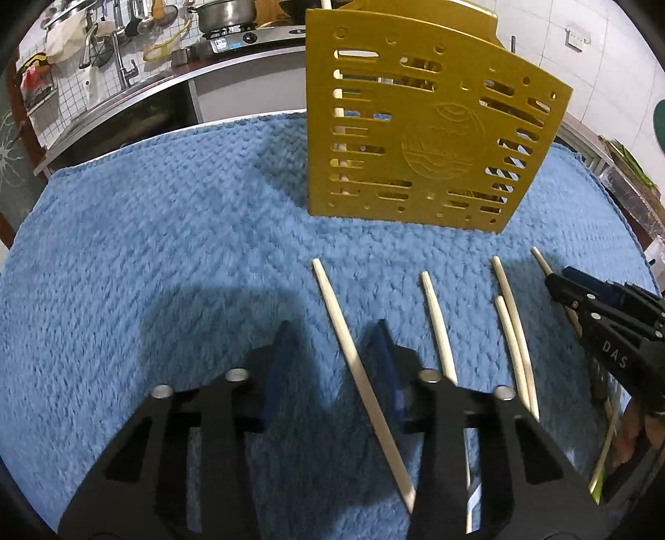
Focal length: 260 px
1. how far away is the surface at 422,350 from the camera in this shot
Give it in inches.
4.8 inches or so.
2. distance camera the surface at 466,458
Give it in inches.
Depth: 1.7 inches.
3. How far is the surface at 339,319 located from the surface at 485,111? Give it in inches.
roughly 5.3 inches
4. What distance is the surface at 153,204 from the camera at? Give it in inches.
7.0 inches or so.
5. How far apart are the surface at 462,240 and the surface at 153,204 in real space, point to point? Give it in inches.
Close to 9.8 inches.
